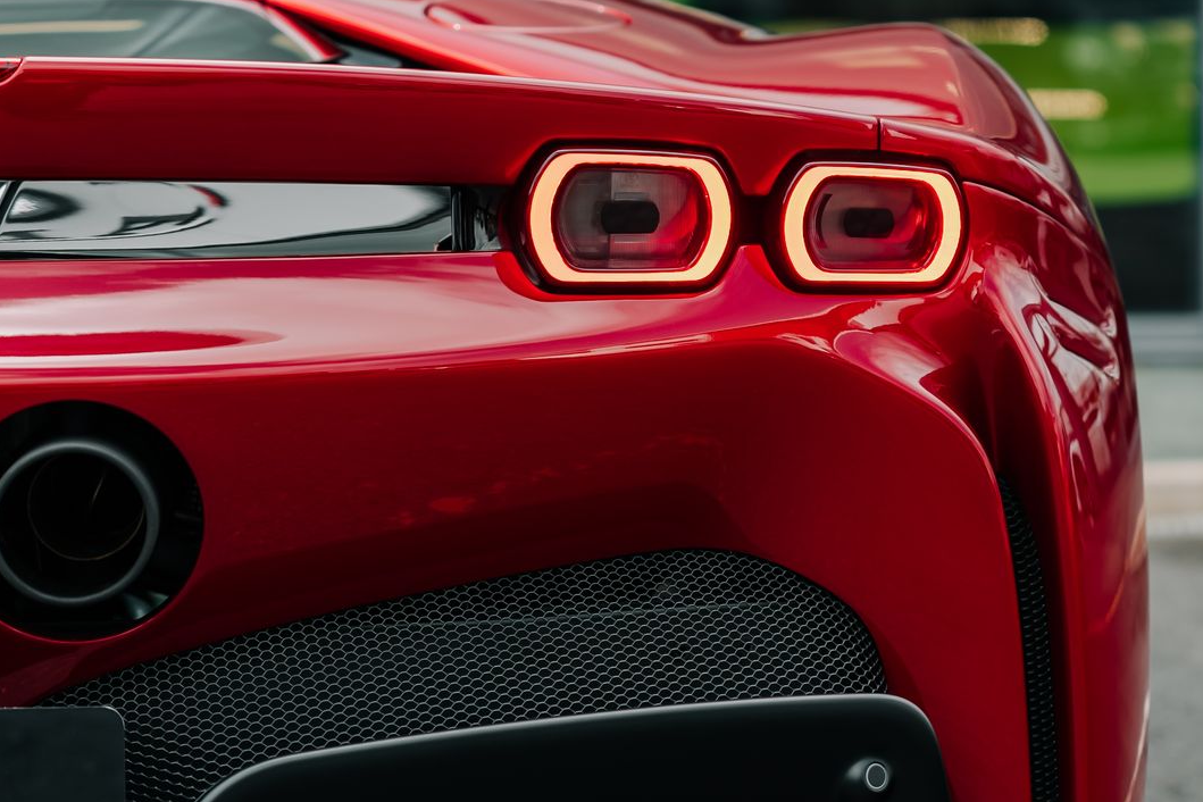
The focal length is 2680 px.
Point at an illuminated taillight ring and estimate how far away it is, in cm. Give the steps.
Pixel: (628, 161)
Edges: (524, 217), (732, 220)
Apparent span = sqrt((732 - 524)^2 + (220 - 217)^2) = 208 px
Physical span: about 15.8 cm
Distance = focal length * physical span / apparent span = 2680 * 15.8 / 208 = 203.6 cm
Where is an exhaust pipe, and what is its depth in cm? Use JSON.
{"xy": [73, 521], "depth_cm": 198.1}
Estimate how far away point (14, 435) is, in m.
1.930
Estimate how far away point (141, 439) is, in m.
1.954
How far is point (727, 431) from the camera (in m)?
2.001
